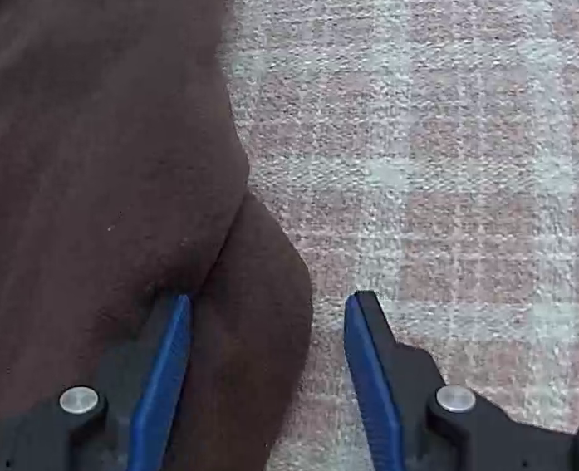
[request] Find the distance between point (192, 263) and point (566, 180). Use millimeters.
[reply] About 104 millimeters.
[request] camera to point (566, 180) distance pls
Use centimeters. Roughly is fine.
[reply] About 13 centimeters.
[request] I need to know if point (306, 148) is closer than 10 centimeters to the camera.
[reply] No.
